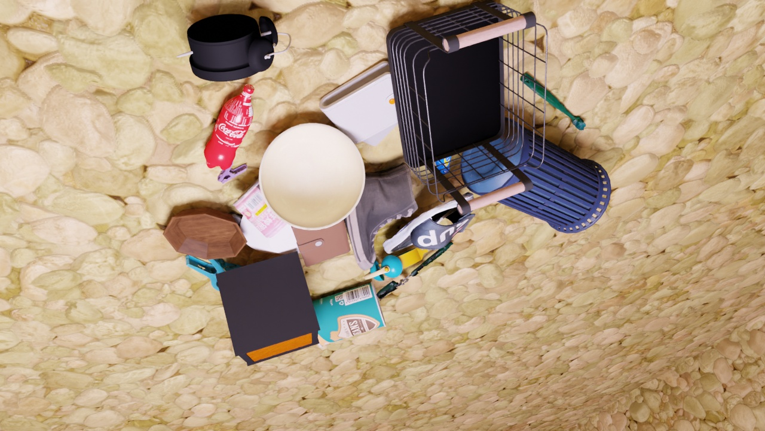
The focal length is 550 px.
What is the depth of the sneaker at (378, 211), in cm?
94.8
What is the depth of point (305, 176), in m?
0.77
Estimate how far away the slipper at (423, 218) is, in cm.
95.7
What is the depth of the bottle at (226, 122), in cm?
74.0
